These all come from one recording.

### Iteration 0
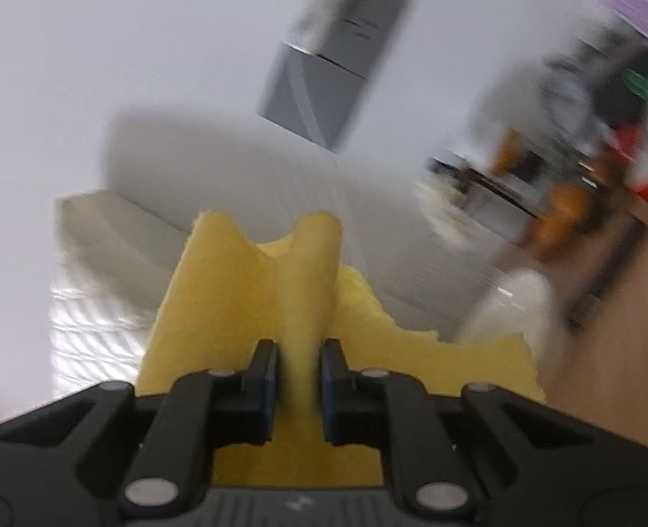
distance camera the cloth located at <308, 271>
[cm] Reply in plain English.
14.5 centimeters or so.
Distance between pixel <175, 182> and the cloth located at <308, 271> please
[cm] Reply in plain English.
Looks like 48.4 centimeters.

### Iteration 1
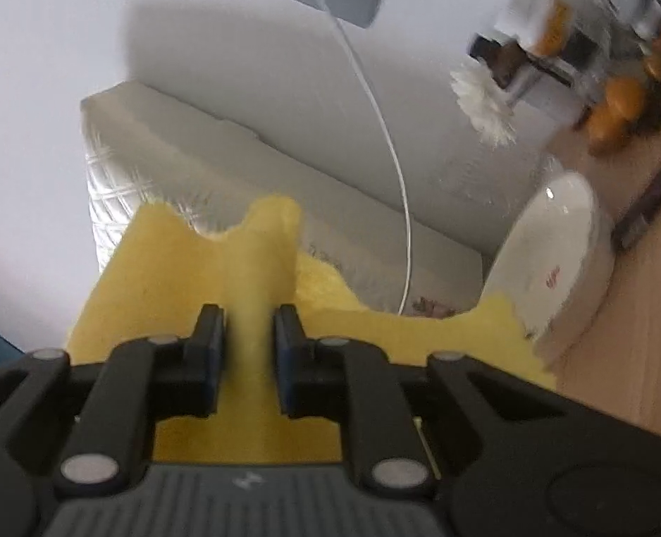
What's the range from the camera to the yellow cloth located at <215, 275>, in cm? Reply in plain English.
I'd say 13.9 centimeters.
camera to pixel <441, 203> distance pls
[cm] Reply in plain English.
Roughly 58.3 centimeters from the viewpoint.
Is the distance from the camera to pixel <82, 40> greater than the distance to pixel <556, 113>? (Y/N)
Y

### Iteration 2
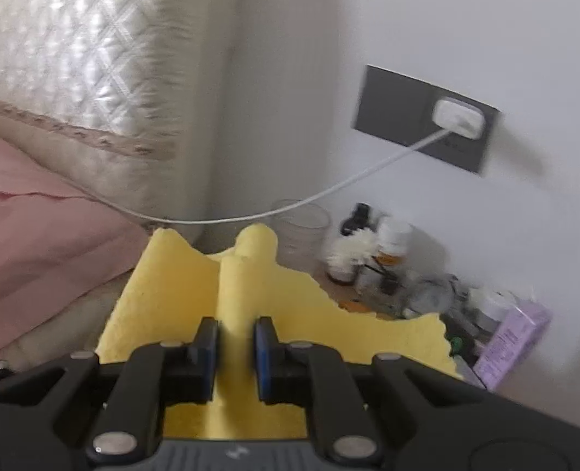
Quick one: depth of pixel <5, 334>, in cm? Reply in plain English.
33.5 centimeters.
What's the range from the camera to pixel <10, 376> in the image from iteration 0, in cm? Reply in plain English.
109.0 centimeters, roughly.

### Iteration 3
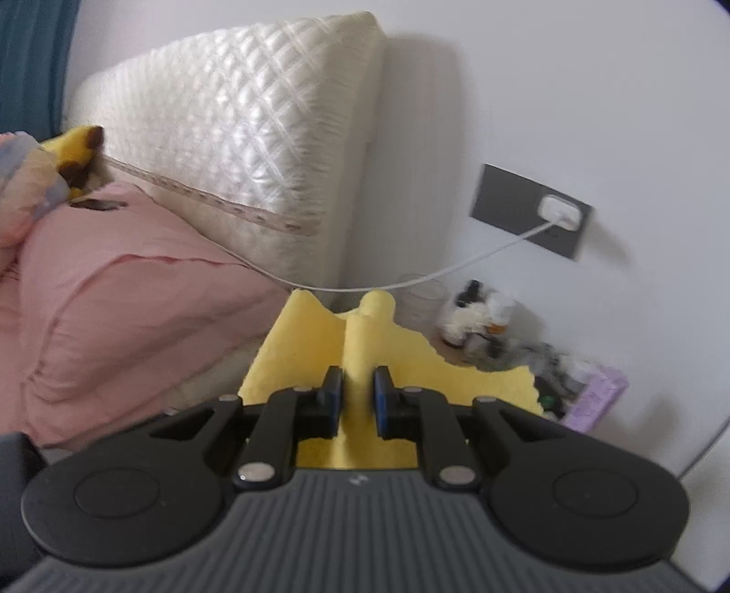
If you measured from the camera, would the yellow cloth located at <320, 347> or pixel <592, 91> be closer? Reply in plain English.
The yellow cloth located at <320, 347> is closer.
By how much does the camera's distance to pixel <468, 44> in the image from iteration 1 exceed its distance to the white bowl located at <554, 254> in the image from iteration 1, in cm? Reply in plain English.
Roughly 8.7 centimeters.
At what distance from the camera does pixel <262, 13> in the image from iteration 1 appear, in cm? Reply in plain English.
It's roughly 47.3 centimeters from the lens.
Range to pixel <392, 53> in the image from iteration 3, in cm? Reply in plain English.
46.4 centimeters or so.
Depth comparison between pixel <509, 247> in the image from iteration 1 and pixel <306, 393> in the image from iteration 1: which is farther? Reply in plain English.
That's pixel <509, 247> in the image from iteration 1.
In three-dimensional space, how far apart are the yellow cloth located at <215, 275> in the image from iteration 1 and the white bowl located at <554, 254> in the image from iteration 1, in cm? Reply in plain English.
roughly 27.2 centimeters
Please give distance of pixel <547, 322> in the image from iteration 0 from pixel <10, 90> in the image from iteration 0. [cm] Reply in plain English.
I'd say 72.6 centimeters.
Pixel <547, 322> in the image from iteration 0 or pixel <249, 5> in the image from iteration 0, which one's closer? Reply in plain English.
It's pixel <547, 322> in the image from iteration 0.
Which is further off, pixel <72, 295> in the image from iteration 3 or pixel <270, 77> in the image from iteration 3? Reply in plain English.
Looks like pixel <270, 77> in the image from iteration 3.
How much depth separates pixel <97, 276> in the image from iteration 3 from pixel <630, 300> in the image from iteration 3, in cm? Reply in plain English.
Roughly 8.4 centimeters.
